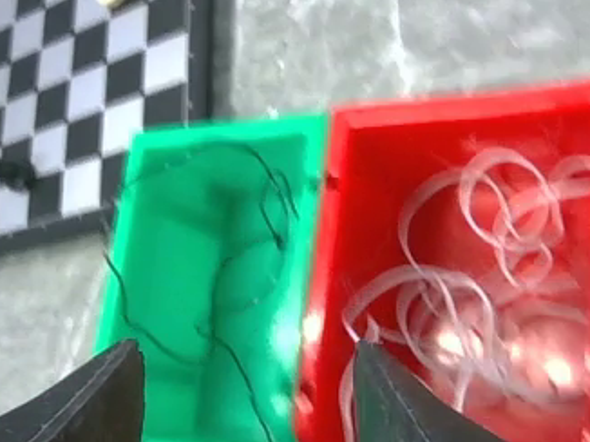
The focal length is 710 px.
Moving forward 68 cm along where it's aimed, does the hand stay short of the chessboard at <71, 73>?
A. Yes
B. No
Answer:
B. No
Relative to the TCP, is the adjoining green tray at <199, 209> off to the right?
A. No
B. Yes
Answer:
A. No
Tell me the gap between the fingertips and the red tray at <390, 145>.
A. 19 cm
B. 28 cm
C. 8 cm
D. 12 cm
Answer:
A. 19 cm
In this picture, the chessboard at <71, 73> is left of the gripper or right?
A. left
B. right
Answer:
A. left
